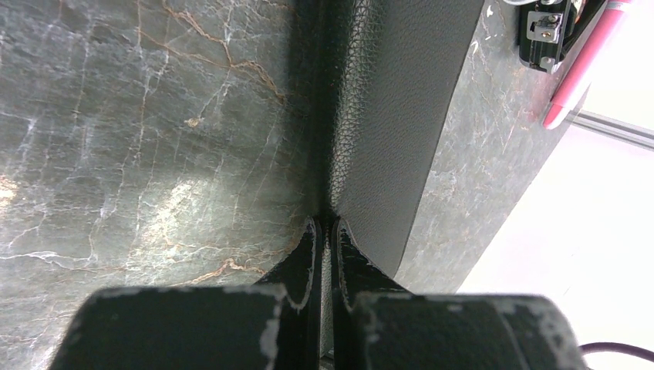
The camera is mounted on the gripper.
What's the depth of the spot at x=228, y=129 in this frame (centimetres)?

about 13.5cm

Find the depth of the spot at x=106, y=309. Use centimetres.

about 3.3cm

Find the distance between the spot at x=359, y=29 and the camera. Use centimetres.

about 12.4cm

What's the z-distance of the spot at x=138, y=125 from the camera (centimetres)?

about 11.0cm

